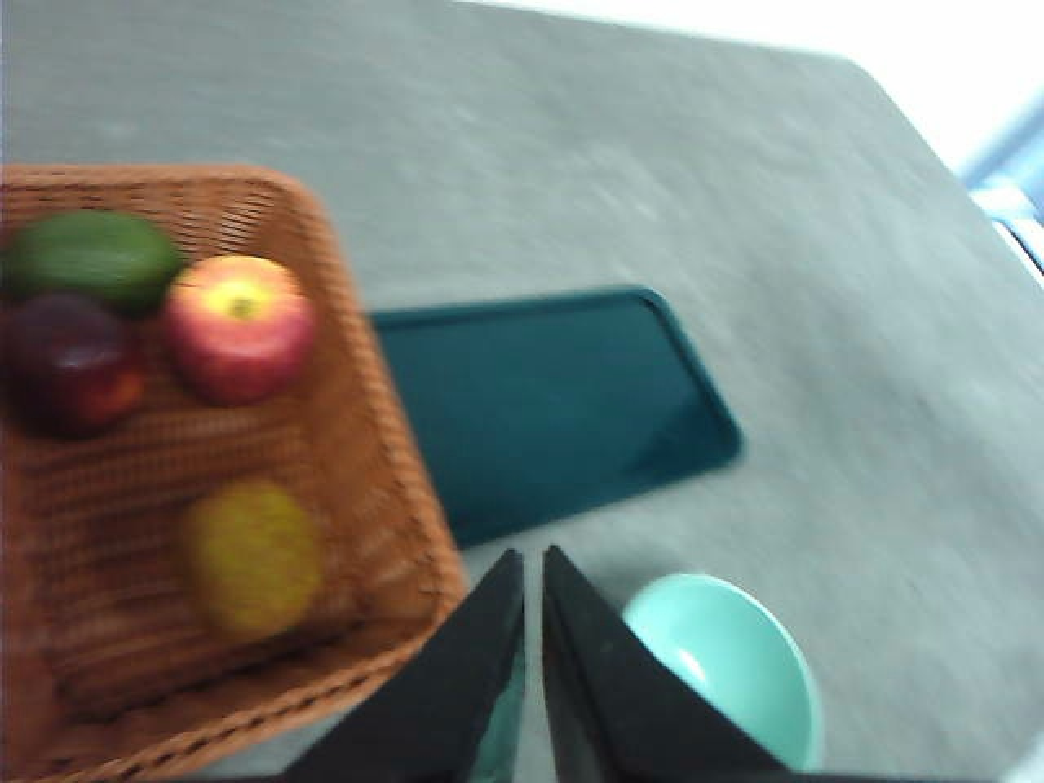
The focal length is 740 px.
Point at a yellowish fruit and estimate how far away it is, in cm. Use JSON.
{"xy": [255, 555], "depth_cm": 31.8}
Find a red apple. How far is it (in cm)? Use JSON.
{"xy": [238, 325], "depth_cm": 35.1}
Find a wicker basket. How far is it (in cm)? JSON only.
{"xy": [366, 441], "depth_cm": 37.3}
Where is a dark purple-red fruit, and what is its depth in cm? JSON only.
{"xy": [69, 362], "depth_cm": 32.0}
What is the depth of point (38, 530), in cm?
32.8
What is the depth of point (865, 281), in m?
0.747
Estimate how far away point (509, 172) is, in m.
0.615
